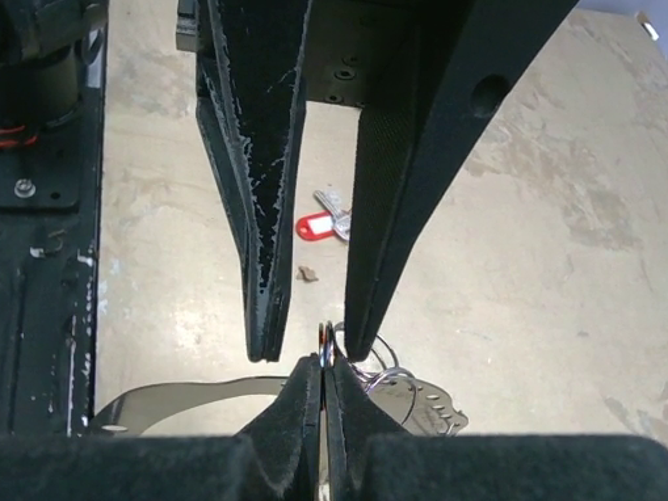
Input: Distance of point (314, 291) from the lens?
Output: 16.6 in
Input: Based on this photo, what's the distance between point (429, 378) and point (307, 449)?
Output: 13.2 in
Input: Point (429, 378) or point (138, 8), farther from camera?
Output: point (138, 8)
Input: Tell me the distance from the camera to point (664, 182).
Output: 24.0 in
Input: I'm wondering how far point (349, 116) is from point (198, 274).
Output: 8.8 in
Input: Is point (198, 274) nearer the camera than point (307, 449) is?
Output: no
Input: What's the length of the vector from point (138, 8) to point (314, 291)?
Output: 13.4 in
Input: Give me the depth of point (349, 116).
Output: 21.1 in
